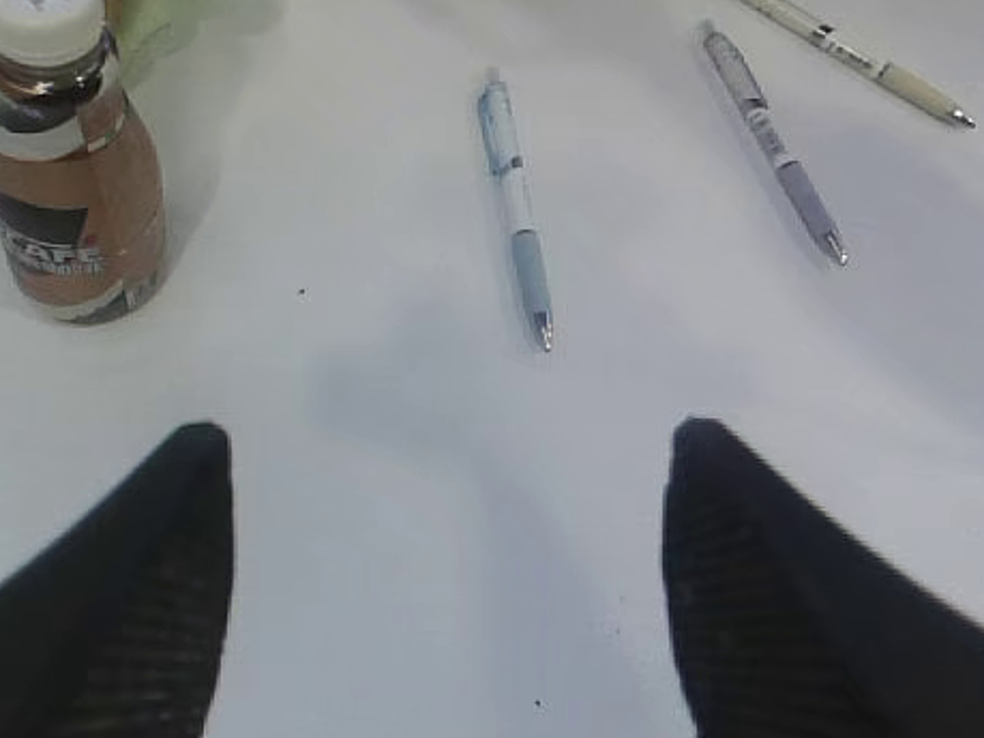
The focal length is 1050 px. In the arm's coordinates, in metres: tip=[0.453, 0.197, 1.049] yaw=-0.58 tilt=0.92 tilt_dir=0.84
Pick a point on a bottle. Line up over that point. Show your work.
Bottle: at (71, 166)
Spot straight below the gripper: (272, 731)
Offset right in the picture ≈ -0.083 m
Offset up in the picture ≈ 0.147 m
Picture right, in the arm's axes = (cos(yaw), sin(yaw)) = (cos(-0.58), sin(-0.58)) = (0.836, -0.548)
Picture up, in the arm's axes = (-sin(yaw), cos(yaw)) = (0.548, 0.836)
Move = offset right * picture right + offset up * picture up = -0.083 * (0.836, -0.548) + 0.147 * (0.548, 0.836) = (0.011, 0.168) m
Target = tip + move = (0.453, 0.197) + (0.011, 0.168) = (0.464, 0.365) m
Distance to move = sqrt(0.011^2 + 0.168^2) = 0.168 m
Lined up already (within 0.02 m)? 0.168 >= 0.02, so no
